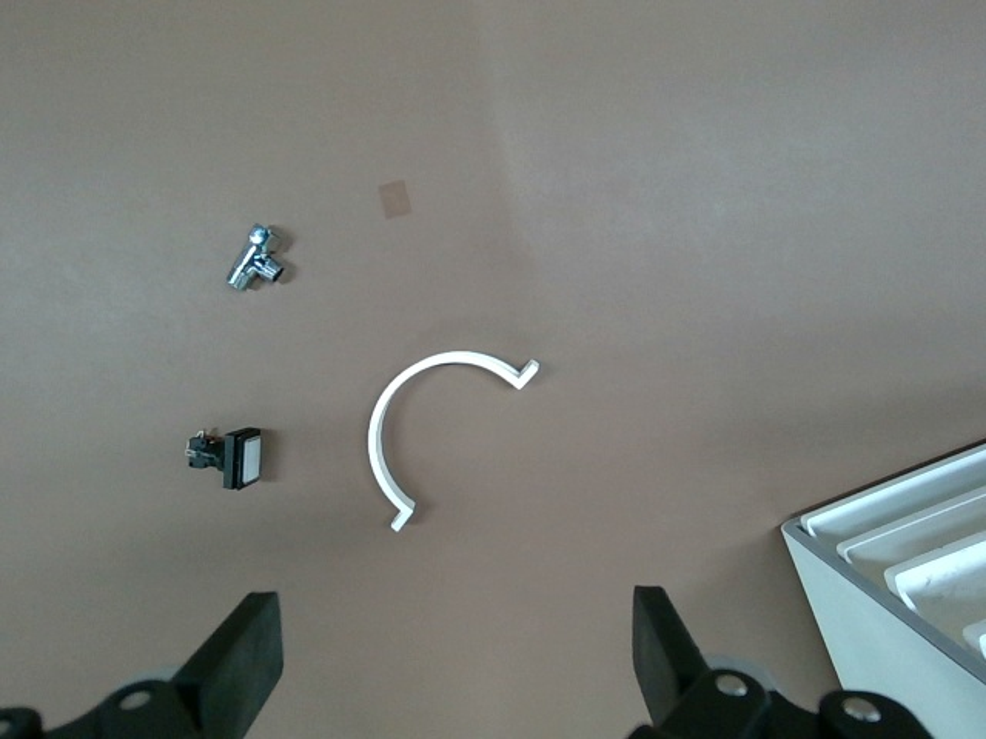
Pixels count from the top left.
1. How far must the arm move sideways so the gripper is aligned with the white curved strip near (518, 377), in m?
0.028 m to the right.
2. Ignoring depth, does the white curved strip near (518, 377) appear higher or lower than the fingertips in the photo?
Higher.
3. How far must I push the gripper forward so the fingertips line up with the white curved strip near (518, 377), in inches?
14.8 in.
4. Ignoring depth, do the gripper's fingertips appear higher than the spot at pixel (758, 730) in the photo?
Yes.
